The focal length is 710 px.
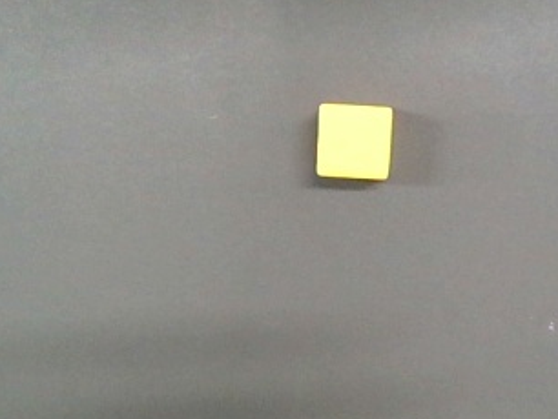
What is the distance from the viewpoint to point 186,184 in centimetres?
56.6

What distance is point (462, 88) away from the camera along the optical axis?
1.703 ft

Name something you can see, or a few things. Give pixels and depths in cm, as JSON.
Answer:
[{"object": "block", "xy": [352, 143], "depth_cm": 49.1}]

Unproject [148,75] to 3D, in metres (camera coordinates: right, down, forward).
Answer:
(-0.097, -0.102, 0.561)

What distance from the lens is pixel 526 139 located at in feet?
1.690

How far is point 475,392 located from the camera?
21.54 inches

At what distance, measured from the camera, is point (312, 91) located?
1.770ft

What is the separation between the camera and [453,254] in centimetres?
53.6

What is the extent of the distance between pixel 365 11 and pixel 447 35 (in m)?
0.063

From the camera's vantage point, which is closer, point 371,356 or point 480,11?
point 480,11

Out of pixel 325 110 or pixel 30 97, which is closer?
pixel 325 110

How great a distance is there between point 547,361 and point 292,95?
289 mm

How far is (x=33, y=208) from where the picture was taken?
1.940ft

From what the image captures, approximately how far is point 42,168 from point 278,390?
257 millimetres

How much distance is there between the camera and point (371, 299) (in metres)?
0.552

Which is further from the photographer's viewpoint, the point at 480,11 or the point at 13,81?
the point at 13,81

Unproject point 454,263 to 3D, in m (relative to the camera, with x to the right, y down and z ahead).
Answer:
(0.137, 0.042, 0.537)

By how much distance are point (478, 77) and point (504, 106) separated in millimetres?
29
